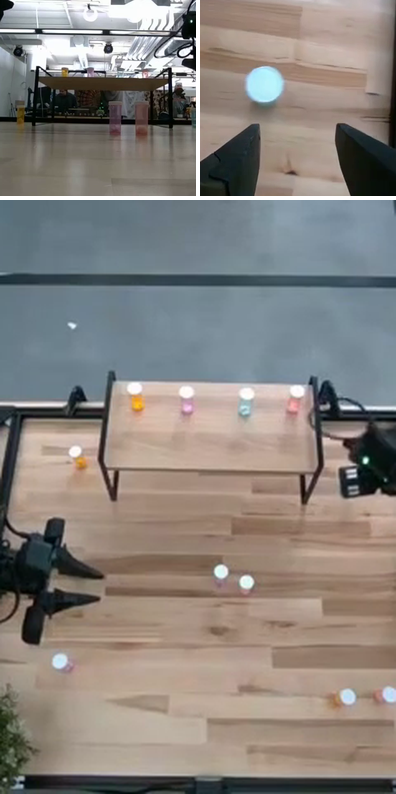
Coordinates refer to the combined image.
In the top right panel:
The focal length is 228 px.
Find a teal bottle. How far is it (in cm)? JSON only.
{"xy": [263, 84], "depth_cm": 16.4}
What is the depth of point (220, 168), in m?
0.064
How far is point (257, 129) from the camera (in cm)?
9.8
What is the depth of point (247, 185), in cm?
7.8
